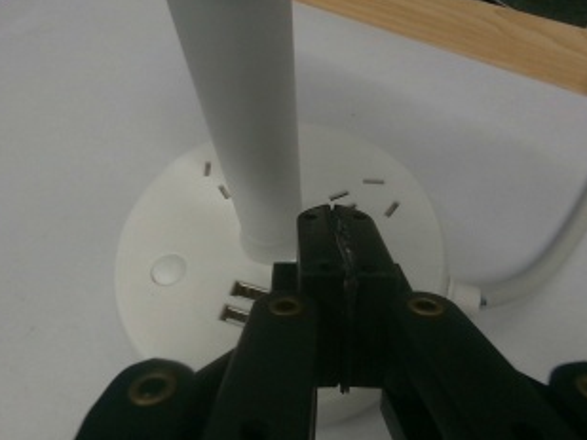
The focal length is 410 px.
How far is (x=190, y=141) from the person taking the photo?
0.21 metres

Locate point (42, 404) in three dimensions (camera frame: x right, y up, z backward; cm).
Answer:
(-8.9, -6.6, -14.5)

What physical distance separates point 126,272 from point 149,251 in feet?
0.03

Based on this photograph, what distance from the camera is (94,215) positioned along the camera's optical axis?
19.1 centimetres

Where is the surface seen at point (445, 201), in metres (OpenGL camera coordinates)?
(0.067, 0.008, -0.183)

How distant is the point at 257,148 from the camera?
0.323ft

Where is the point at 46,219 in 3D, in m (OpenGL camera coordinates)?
(-0.116, 0.000, -0.192)

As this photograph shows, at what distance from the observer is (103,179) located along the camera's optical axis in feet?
0.67

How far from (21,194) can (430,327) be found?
20.8cm

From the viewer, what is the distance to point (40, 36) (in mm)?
281

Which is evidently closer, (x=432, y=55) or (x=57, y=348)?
(x=57, y=348)

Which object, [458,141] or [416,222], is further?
[458,141]

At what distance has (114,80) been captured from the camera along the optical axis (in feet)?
0.81

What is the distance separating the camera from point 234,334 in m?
0.12

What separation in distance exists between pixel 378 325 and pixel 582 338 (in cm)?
11.2

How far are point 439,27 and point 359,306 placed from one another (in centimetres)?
27.7

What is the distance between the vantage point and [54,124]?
0.23 metres

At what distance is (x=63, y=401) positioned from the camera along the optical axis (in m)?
0.15

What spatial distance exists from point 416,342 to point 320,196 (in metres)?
0.09

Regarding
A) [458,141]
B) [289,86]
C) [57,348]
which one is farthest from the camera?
[458,141]

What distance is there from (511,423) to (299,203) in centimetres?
7.2

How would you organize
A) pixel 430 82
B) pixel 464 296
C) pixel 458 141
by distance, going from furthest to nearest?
pixel 430 82, pixel 458 141, pixel 464 296
